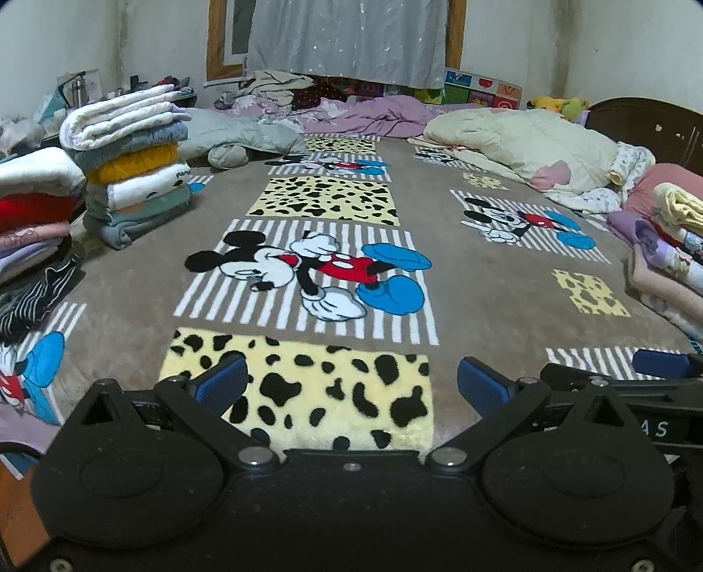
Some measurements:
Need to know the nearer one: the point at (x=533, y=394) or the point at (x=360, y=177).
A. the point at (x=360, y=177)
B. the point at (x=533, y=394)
B
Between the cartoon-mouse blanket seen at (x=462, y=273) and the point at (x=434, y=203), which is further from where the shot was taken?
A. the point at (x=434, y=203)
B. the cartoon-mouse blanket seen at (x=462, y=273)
A
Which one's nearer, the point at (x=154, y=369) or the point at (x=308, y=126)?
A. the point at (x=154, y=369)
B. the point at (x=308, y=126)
A
